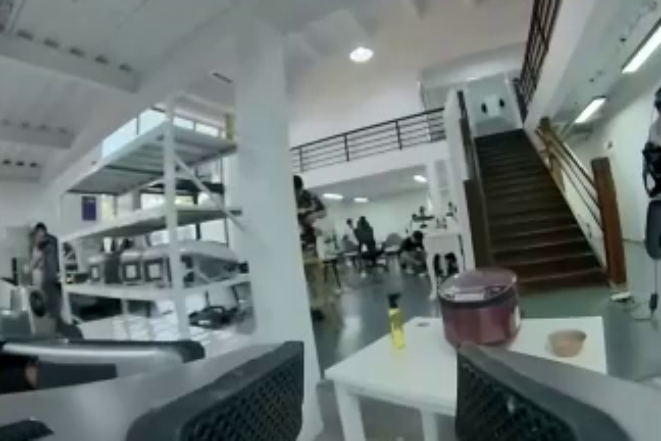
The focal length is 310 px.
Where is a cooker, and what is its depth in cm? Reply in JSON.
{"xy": [480, 307], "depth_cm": 82.1}
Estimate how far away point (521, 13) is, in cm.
654.2
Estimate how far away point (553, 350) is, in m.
0.767
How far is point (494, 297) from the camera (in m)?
0.819
